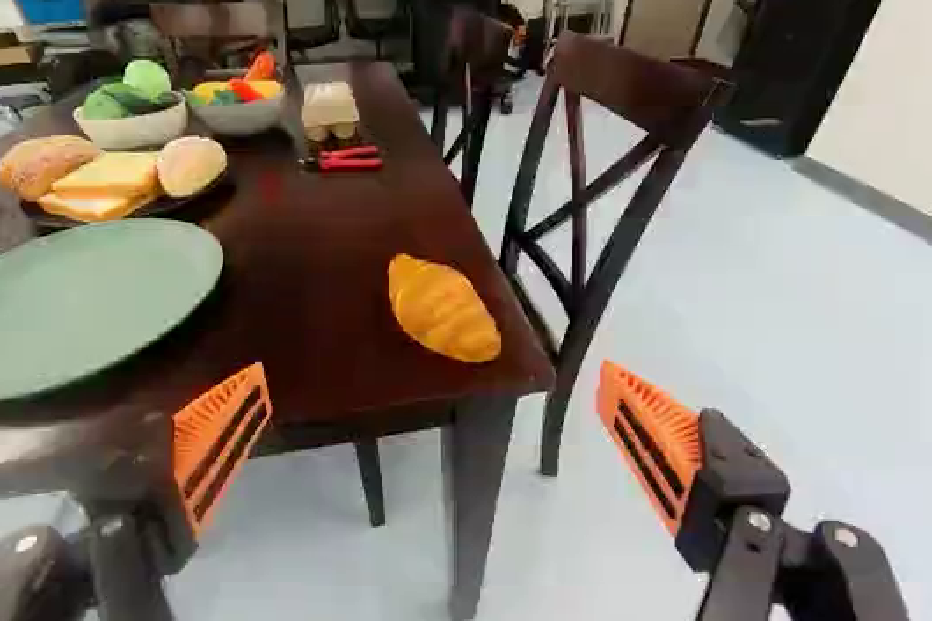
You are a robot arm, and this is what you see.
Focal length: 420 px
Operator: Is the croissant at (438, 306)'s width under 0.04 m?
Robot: no
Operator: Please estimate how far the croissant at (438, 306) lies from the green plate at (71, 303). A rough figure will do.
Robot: around 0.34 m
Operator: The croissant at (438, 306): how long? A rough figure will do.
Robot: around 0.11 m
